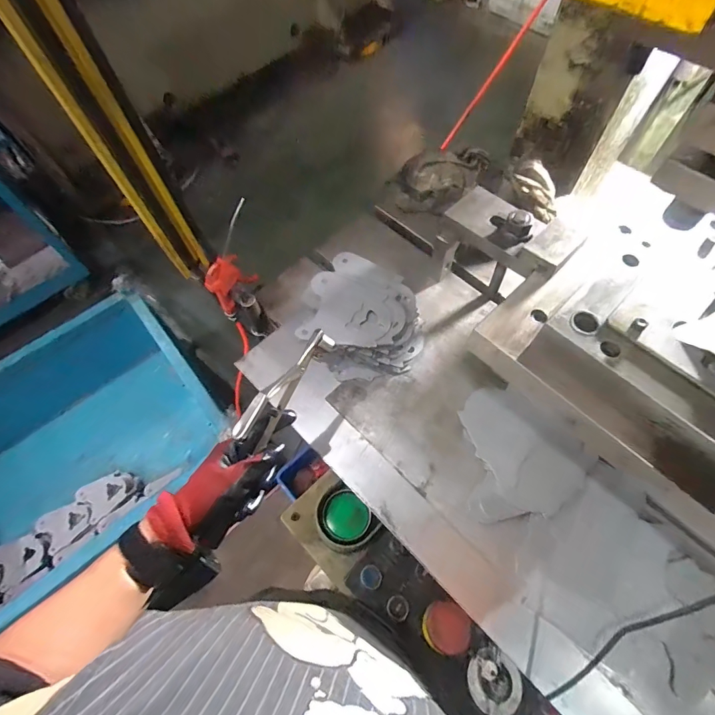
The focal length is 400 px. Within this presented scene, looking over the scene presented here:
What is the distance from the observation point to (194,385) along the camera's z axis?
143.6 centimetres

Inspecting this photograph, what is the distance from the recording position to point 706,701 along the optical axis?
0.431 meters

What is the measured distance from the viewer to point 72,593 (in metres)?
0.359

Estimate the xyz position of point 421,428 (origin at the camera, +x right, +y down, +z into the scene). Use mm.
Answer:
(95, 103, 590)

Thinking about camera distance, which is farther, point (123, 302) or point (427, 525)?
point (123, 302)

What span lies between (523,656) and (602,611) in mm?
107

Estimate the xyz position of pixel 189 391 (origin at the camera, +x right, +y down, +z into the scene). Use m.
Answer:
(-0.614, 0.119, 1.452)

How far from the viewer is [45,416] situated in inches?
58.34

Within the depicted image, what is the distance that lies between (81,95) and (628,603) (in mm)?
853

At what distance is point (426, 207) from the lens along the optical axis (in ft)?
2.556

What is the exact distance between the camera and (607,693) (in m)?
0.450

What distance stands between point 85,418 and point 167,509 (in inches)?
55.50

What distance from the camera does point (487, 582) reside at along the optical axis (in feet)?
1.638

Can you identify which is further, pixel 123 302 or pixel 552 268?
pixel 123 302

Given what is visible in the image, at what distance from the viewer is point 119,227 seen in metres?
1.921

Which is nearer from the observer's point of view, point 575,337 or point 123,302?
point 575,337

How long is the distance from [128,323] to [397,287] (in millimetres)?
1209

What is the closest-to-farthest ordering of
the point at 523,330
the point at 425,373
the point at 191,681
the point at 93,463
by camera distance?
the point at 191,681
the point at 523,330
the point at 425,373
the point at 93,463

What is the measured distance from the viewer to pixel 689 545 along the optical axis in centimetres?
50.2

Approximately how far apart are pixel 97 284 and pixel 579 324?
211.7 centimetres

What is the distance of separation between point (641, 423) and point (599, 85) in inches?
22.81

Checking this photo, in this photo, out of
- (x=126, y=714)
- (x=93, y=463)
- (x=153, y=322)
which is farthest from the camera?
(x=93, y=463)

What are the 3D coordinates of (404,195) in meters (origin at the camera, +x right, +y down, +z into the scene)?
(0.094, -0.325, 0.785)
